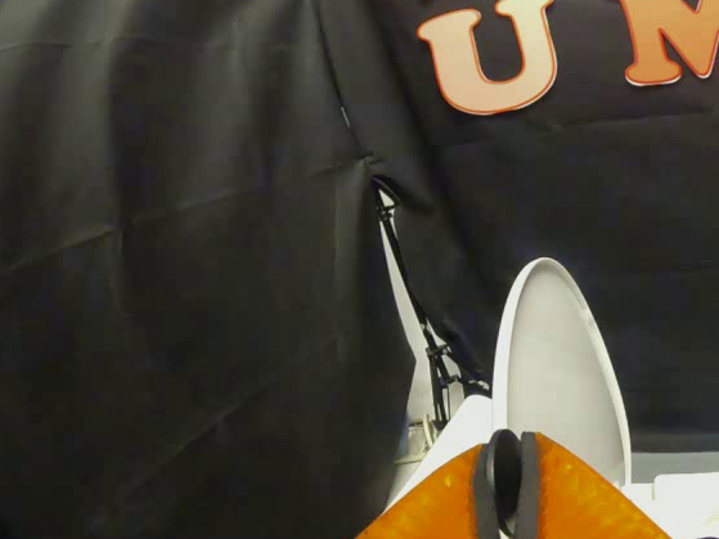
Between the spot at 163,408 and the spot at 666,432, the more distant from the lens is the spot at 666,432.
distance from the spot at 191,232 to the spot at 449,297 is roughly 76.3 centimeters
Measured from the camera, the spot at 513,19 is 75.2 centimeters away.
